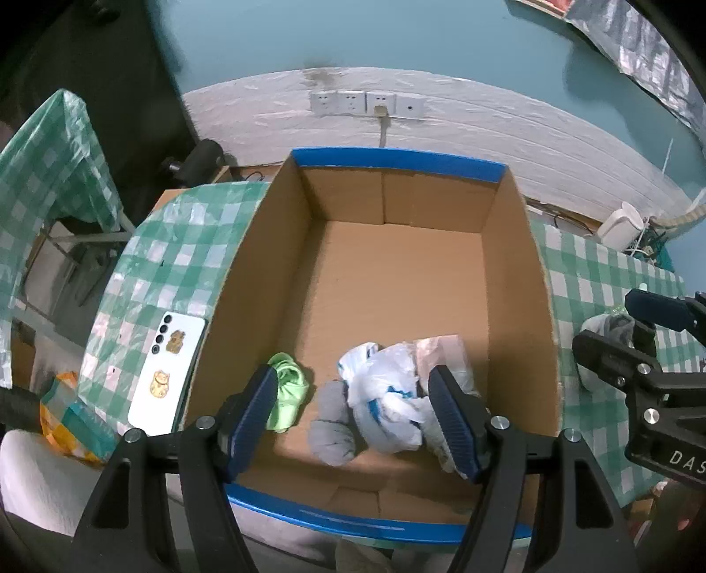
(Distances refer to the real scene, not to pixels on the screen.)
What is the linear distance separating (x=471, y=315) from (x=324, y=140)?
78.4 cm

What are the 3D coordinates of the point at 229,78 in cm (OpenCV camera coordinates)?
(-38.9, -69.6, 58.4)

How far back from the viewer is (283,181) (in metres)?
0.24

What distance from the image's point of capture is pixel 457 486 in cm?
19.0

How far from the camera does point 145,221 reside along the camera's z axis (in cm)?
35.0

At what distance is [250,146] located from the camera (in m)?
0.84

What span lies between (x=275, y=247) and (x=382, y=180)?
0.13 metres

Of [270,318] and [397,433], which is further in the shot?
[270,318]

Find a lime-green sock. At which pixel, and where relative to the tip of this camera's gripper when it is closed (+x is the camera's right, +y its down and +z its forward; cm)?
(289, 392), offset (-5.3, 4.9, 9.1)

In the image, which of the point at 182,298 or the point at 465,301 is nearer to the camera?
the point at 465,301

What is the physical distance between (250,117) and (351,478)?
99.3 cm

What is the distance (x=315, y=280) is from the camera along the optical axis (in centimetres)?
29.9

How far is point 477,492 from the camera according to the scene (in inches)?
7.18

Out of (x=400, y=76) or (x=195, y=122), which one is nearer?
(x=400, y=76)

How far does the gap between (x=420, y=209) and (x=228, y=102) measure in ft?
2.73

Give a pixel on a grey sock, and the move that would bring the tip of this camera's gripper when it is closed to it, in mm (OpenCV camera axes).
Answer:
[331,430], offset (-15, 71, 66)

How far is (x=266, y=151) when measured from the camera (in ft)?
2.82

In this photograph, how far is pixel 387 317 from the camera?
0.27 meters

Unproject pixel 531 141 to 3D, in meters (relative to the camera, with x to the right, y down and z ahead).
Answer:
(0.550, -0.477, 0.588)

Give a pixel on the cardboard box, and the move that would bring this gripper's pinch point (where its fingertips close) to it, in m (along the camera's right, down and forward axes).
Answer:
(283,282), offset (-0.070, -0.050, 0.142)
